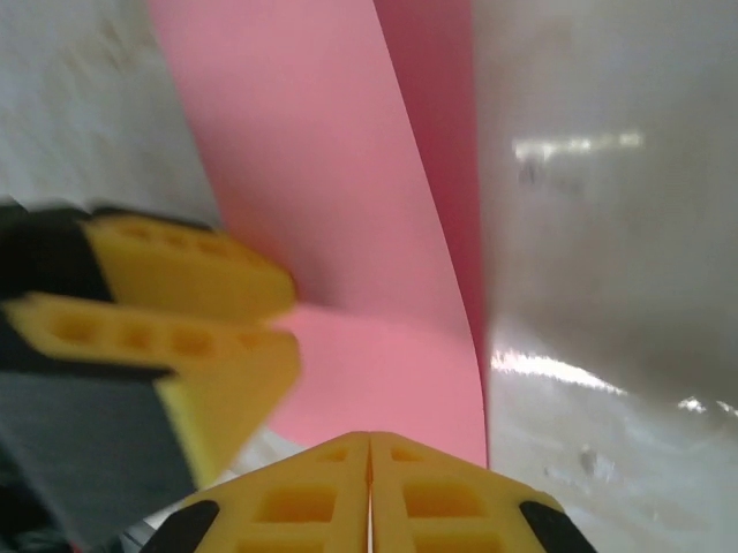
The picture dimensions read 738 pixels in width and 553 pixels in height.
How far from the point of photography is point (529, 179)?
10.1 centimetres

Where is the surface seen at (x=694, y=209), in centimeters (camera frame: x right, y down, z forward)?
(6.2, -1.4, 8.5)

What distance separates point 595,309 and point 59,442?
4.41 inches

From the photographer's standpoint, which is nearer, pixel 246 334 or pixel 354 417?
pixel 246 334

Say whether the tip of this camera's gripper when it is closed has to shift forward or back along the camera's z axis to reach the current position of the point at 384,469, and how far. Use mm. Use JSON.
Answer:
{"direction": "back", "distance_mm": 21}

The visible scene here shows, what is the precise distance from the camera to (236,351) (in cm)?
10.6

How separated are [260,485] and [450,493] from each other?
29 mm

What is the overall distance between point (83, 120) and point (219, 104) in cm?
9.8

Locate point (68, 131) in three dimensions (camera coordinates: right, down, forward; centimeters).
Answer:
(-14.4, -7.2, 21.5)

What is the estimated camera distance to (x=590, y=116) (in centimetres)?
9.1

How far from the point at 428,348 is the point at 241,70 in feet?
0.337

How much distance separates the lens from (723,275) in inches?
3.36

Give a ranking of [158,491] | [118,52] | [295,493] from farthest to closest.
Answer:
[118,52] > [158,491] > [295,493]

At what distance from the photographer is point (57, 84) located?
0.209m

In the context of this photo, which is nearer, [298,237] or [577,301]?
[577,301]

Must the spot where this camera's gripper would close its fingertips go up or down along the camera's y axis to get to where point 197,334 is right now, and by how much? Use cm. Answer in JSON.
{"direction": "up", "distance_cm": 2.3}

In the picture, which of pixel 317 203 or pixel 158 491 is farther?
pixel 317 203

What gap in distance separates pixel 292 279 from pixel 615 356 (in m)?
0.098

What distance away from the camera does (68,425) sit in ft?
0.274

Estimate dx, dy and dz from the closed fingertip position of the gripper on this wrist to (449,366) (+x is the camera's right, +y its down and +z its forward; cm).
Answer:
(2.2, -1.1, 3.4)

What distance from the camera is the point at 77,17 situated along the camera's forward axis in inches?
7.27

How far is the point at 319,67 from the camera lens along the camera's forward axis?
0.407ft

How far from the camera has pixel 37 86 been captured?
0.221 metres

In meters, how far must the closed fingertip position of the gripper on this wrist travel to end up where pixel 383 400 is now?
0.052

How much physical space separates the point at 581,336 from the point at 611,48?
60 mm

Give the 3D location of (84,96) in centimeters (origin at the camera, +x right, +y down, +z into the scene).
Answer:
(-12.6, -8.2, 19.8)

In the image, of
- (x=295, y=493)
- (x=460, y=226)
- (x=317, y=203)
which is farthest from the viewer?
(x=317, y=203)
